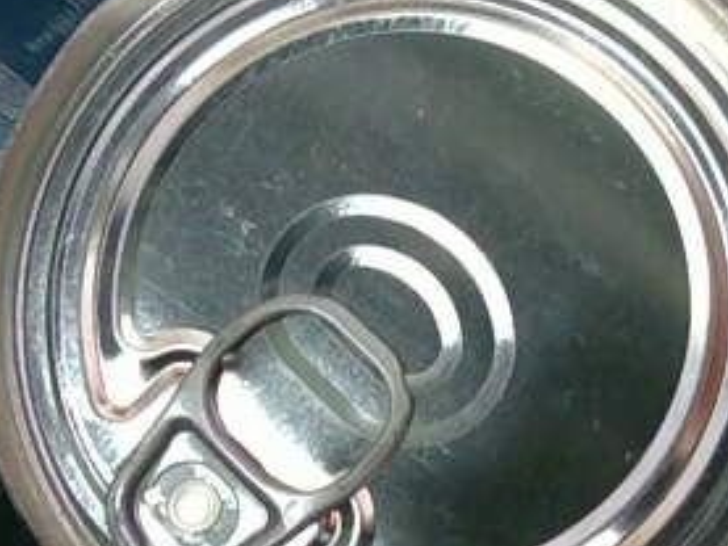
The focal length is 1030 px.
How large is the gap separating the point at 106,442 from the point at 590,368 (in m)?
0.046

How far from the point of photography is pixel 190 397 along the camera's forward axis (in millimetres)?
98

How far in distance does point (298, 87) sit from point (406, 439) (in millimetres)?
35

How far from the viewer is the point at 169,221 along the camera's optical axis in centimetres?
9.9

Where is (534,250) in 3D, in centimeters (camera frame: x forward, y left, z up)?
(9.8, -1.7, 0.2)

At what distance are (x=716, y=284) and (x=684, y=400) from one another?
0.011m

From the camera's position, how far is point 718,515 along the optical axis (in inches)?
3.78

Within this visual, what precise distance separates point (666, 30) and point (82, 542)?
73 mm

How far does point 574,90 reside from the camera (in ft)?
0.321

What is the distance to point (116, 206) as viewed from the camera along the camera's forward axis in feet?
0.323

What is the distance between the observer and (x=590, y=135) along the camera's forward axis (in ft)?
0.321

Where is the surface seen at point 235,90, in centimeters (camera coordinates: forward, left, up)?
(9.9, 1.2, 1.7)

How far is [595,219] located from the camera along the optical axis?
3.84 inches

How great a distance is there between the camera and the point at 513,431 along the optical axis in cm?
9.8

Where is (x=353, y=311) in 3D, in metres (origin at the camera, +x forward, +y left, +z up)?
(0.100, 0.001, -0.004)

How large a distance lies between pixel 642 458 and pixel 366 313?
0.098ft

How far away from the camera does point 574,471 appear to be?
9.7cm
